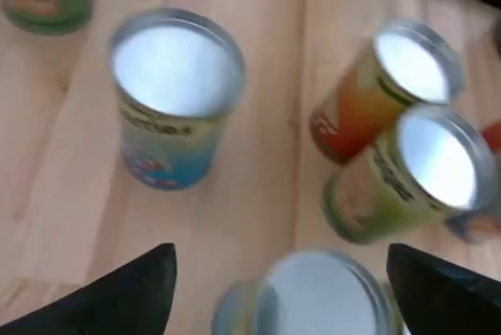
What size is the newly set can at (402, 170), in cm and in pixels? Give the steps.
Actual size ≈ 11.4 cm
Opposite edges: (323, 196), (486, 144)
Size in pixels = √((486 - 323)² + (196 - 144)²) = 171 px
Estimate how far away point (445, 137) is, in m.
0.214
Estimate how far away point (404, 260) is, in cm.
9.7
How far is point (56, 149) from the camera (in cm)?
24.0
